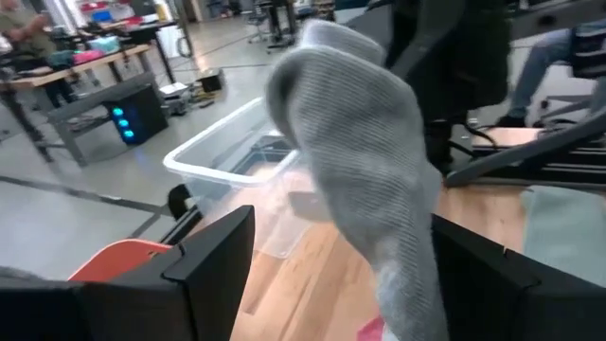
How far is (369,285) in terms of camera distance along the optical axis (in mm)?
376

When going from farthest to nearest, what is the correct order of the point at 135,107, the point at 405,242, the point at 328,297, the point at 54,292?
the point at 135,107 > the point at 328,297 > the point at 405,242 > the point at 54,292

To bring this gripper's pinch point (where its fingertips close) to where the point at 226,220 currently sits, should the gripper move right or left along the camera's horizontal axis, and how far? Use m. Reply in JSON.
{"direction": "left", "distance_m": 0.034}

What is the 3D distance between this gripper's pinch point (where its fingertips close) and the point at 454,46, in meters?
0.100

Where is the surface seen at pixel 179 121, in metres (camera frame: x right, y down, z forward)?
(-1.544, -0.627, 3.752)

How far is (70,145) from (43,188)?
0.473 metres

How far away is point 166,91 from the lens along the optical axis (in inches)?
164.13

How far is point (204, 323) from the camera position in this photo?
66 millimetres

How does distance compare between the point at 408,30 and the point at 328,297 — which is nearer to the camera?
the point at 408,30

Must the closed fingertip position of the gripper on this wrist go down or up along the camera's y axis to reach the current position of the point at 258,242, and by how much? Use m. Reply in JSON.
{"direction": "down", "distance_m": 0.081}

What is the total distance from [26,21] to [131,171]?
5.266 feet

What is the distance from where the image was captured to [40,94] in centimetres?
278.7

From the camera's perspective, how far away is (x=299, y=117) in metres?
0.078

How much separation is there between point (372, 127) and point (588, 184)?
0.531m

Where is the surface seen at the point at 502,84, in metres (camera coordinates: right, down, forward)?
(0.090, -0.040, 0.139)

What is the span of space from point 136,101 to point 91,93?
0.479 metres

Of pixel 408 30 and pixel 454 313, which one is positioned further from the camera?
pixel 408 30

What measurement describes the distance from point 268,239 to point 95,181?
302.1 cm

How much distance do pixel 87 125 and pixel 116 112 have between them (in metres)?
0.331

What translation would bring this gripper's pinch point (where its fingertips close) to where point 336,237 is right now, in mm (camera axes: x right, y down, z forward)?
(36, 76, 344)

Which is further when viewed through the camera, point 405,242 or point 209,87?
point 209,87

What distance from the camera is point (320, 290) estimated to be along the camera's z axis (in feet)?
1.255

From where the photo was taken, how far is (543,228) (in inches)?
15.35

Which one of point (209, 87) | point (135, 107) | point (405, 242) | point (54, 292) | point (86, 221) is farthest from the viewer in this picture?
point (209, 87)

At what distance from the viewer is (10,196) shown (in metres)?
2.786

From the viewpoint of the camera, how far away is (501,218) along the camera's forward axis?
42.7 centimetres

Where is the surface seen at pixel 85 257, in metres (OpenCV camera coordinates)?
(-1.378, 0.529, 1.904)
